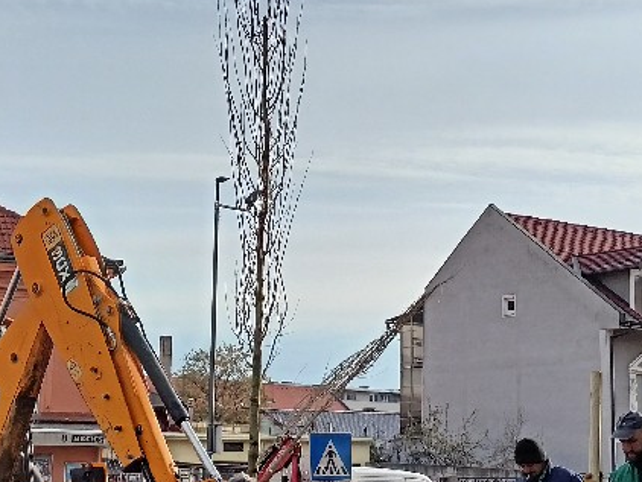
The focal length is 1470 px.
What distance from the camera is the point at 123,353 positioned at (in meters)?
9.79

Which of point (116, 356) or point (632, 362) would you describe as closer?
point (116, 356)

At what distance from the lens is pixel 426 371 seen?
47.1 metres

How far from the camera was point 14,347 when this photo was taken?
10.4m

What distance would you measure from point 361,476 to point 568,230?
28.4 meters

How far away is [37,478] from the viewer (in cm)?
1237

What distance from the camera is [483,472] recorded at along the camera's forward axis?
126 ft

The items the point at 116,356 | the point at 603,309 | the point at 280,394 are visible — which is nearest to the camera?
the point at 116,356

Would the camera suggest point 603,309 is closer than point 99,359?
No

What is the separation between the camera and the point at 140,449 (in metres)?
9.60

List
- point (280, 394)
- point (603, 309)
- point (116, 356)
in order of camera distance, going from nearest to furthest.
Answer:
point (116, 356), point (603, 309), point (280, 394)

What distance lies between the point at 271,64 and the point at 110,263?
343 cm

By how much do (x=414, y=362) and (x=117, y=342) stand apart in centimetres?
3929

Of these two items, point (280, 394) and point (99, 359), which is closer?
point (99, 359)

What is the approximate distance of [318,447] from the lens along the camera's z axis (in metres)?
14.1

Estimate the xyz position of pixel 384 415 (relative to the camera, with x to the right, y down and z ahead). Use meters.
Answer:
(2.83, 7.87, 66.21)

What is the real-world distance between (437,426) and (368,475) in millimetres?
24890

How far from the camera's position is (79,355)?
9.88 m

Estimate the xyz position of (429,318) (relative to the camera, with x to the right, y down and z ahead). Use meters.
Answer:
(3.50, 2.50, 47.39)

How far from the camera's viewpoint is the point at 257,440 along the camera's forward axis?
12260 mm

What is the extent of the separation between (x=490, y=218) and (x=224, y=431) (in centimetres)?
1977

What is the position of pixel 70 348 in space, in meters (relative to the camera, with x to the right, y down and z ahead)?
(-1.69, 0.73, 9.92)

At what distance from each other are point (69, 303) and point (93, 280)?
249 millimetres
